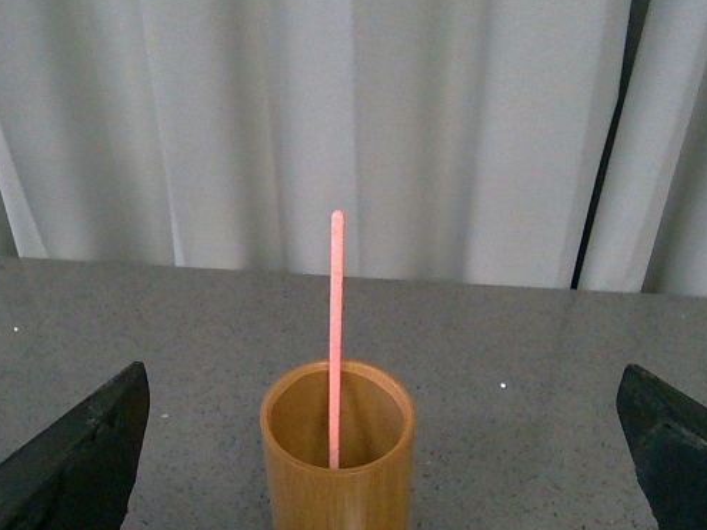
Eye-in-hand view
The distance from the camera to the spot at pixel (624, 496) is 40.3 centimetres.
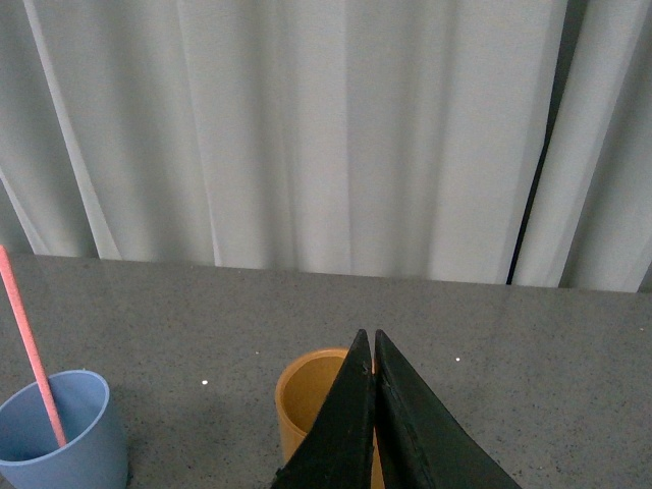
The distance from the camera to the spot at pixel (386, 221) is 57.6 centimetres.
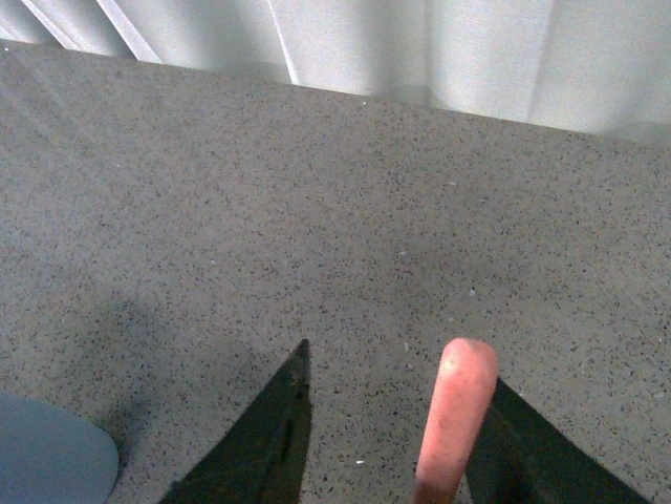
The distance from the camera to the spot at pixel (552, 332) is 24.5 centimetres.
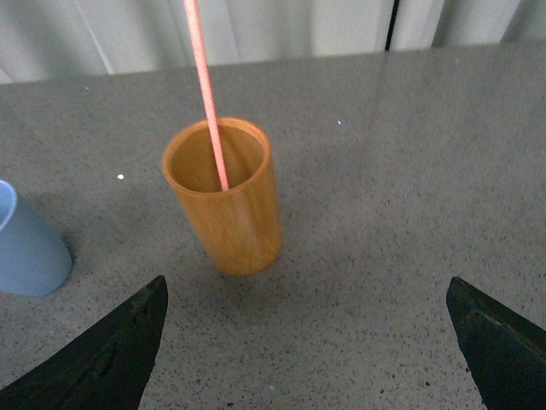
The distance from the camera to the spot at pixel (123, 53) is 52.4 centimetres.
